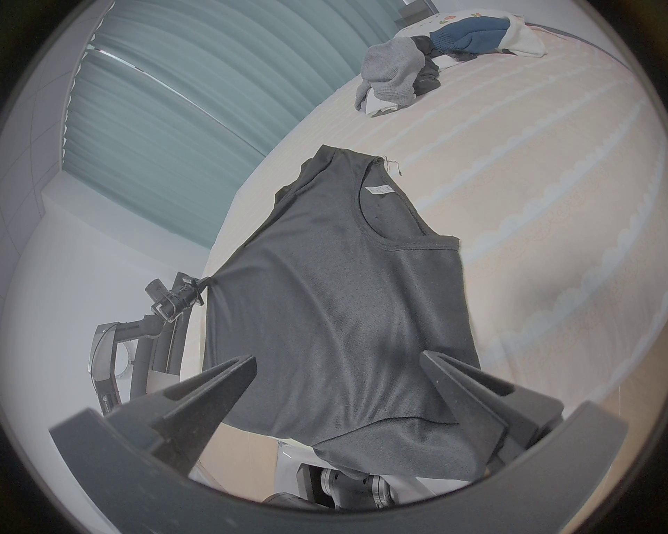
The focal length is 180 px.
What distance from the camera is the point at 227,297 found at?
439 mm

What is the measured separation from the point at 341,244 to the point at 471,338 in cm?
17.6

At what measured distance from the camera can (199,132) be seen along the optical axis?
3.544 ft

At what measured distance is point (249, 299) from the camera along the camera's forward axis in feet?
1.126

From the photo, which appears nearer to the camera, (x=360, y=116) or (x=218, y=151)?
(x=360, y=116)

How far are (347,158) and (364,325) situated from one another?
299mm

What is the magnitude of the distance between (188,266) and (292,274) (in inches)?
104.85

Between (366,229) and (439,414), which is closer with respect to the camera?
(439,414)

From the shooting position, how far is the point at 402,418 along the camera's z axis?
0.346ft

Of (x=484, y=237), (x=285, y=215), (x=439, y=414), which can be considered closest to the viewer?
(x=439, y=414)

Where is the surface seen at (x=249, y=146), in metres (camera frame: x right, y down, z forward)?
(-0.733, -1.045, 1.290)

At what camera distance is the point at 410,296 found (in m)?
0.145

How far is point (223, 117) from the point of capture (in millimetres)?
1042

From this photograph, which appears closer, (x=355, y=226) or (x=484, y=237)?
(x=484, y=237)

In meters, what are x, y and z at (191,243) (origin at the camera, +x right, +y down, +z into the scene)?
(-2.083, -0.344, 2.188)

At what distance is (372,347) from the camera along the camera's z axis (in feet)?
0.493

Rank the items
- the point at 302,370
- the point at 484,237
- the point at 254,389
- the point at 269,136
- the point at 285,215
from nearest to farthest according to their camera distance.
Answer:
the point at 484,237
the point at 302,370
the point at 254,389
the point at 285,215
the point at 269,136

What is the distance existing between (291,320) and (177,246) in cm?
279.0

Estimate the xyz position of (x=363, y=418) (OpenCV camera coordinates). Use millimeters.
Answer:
(25, 127, 123)

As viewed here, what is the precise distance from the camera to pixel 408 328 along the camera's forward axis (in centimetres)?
13.6

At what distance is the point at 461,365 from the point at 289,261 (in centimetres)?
27.3

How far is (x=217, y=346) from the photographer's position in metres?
0.373

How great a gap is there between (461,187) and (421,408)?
20.7 cm
